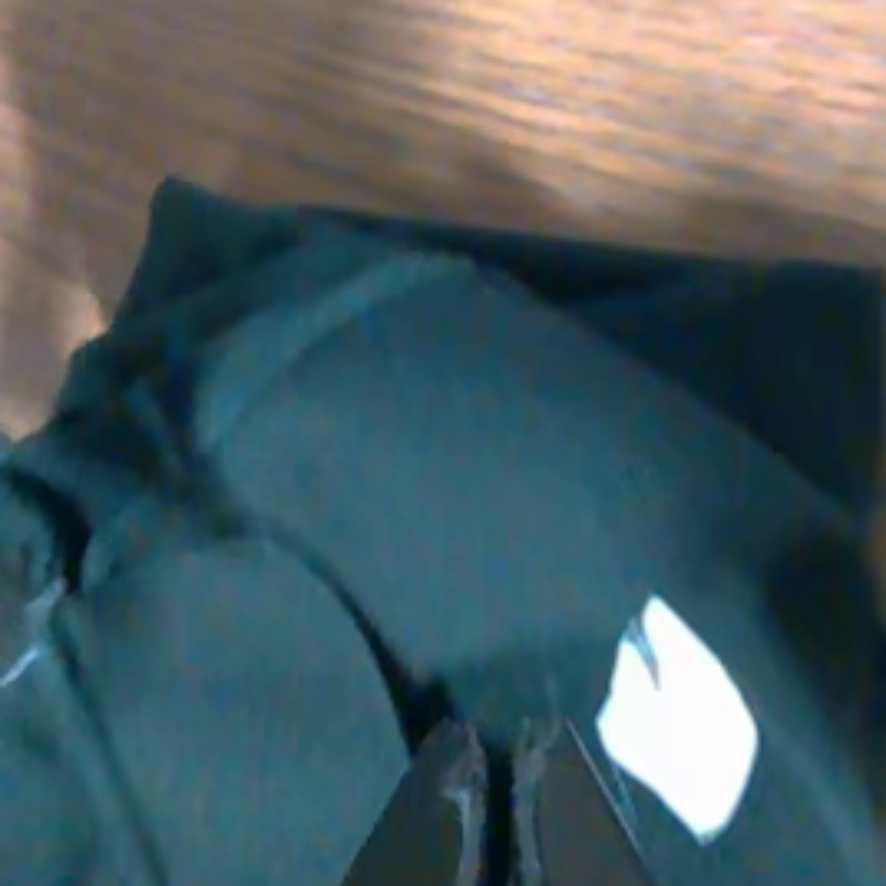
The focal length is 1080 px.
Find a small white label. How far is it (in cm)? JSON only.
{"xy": [676, 715], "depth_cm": 19.7}
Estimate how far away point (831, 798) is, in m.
0.193
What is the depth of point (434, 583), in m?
0.210
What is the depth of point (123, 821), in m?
0.224
